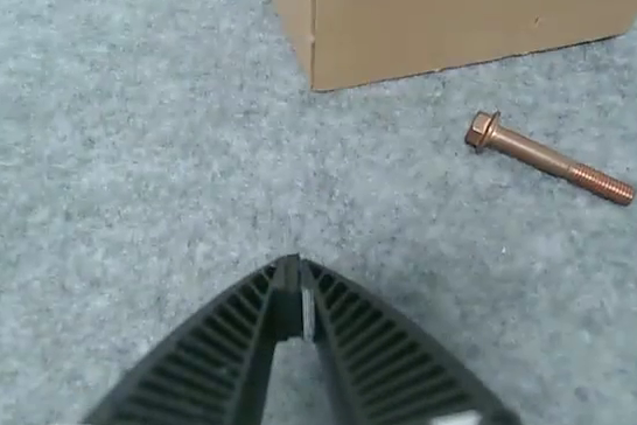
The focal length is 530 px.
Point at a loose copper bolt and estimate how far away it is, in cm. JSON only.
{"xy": [546, 158], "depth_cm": 23.1}
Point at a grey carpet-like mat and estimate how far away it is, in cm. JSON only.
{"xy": [102, 136], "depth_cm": 23.7}
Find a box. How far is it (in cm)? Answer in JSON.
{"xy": [485, 0], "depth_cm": 24.5}
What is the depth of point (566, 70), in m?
0.281
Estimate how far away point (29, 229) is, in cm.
20.7
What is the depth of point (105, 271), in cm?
19.8
